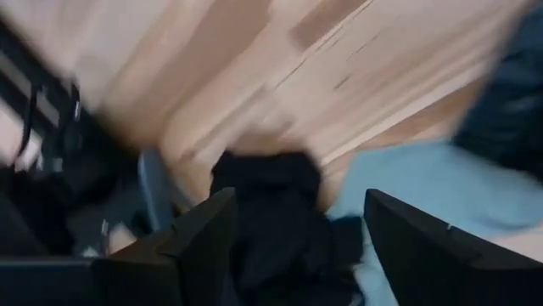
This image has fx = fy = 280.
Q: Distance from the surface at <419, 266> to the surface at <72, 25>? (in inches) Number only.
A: 13
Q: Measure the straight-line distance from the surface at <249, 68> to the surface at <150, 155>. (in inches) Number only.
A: 6
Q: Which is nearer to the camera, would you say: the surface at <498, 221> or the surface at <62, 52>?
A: surface at <498, 221>
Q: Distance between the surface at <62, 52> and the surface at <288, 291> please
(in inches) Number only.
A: 13
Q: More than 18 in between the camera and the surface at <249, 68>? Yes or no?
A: No.
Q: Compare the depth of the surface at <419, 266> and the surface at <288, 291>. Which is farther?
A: surface at <288, 291>
